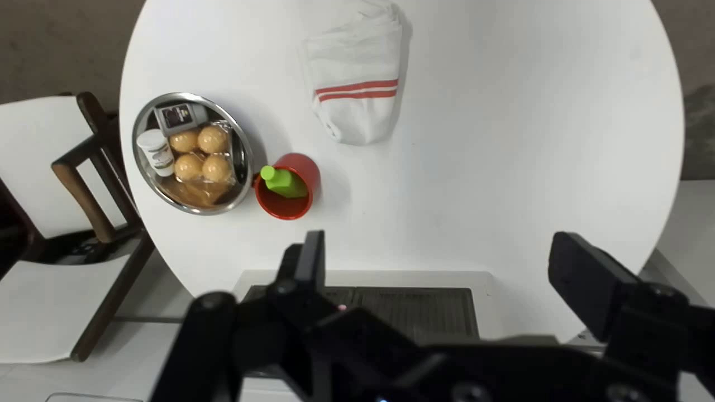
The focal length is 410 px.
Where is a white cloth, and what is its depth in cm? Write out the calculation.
Pixel: (357, 84)
Edges: (309, 72), (400, 72)
Apparent size = 400 - 309 = 91 px
Real size ~ 13.2 cm
Depth = focal length * real size / apparent size = 410 * 13.2 / 91 = 59.5 cm
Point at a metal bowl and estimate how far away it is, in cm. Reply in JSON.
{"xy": [192, 203], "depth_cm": 68.1}
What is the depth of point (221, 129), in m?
0.637
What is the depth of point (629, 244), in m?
0.655
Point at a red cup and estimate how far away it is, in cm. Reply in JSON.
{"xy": [286, 207], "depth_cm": 65.8}
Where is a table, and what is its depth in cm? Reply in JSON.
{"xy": [530, 140], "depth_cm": 61.1}
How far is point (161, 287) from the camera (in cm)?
127.1
